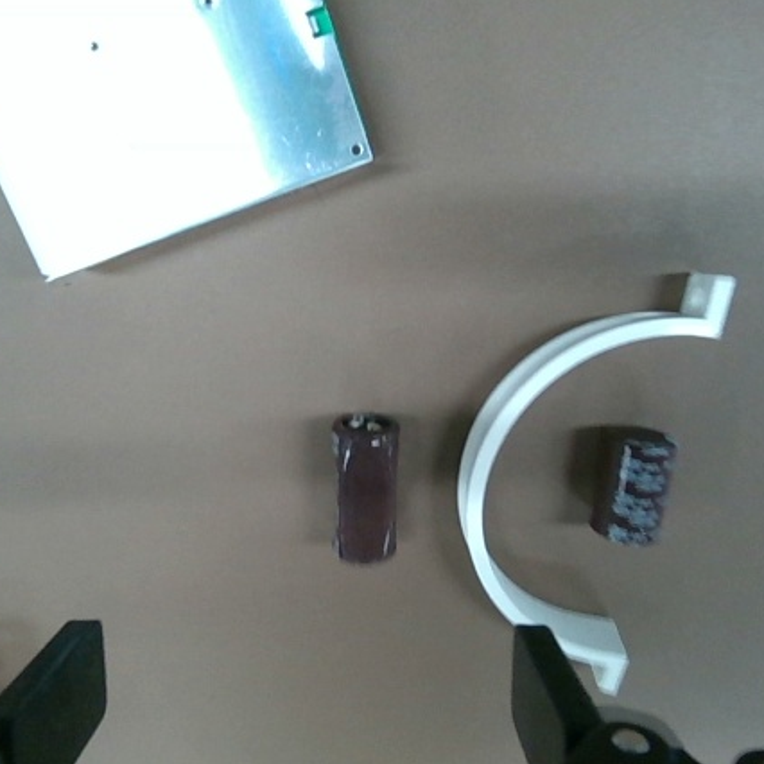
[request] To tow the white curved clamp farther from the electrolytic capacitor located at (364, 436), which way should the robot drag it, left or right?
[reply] Right.
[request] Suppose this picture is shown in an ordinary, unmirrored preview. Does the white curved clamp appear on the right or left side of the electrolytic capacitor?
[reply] Right.
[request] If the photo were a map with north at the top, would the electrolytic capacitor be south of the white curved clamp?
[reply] No.
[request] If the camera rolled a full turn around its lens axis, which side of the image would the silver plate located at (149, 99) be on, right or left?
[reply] Left.
